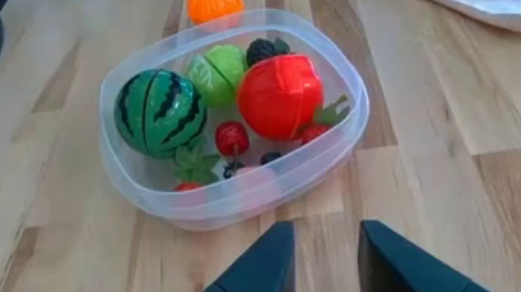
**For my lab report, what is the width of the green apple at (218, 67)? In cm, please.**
That'd be about 3.9 cm.

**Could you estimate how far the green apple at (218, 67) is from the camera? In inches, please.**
Roughly 12.9 in.

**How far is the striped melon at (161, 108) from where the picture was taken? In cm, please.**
About 30.3 cm.

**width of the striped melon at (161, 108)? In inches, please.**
2.1 in

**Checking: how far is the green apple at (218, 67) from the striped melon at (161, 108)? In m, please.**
My estimate is 0.050 m.

